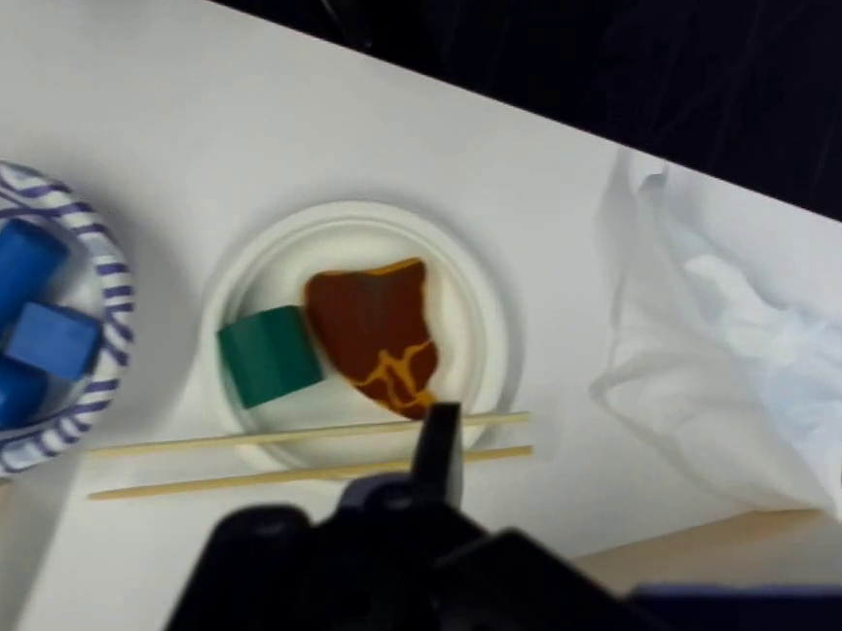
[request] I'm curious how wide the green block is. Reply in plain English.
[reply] The true width of the green block is 4.3 centimetres.
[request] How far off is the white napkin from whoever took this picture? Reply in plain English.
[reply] In camera coordinates, the white napkin has a depth of 36.5 centimetres.
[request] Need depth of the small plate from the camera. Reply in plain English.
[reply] The camera is separated from the small plate by 35.7 centimetres.
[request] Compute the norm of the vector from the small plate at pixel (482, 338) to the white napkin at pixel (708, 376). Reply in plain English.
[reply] The small plate and the white napkin sit about 11.7 centimetres from each other.
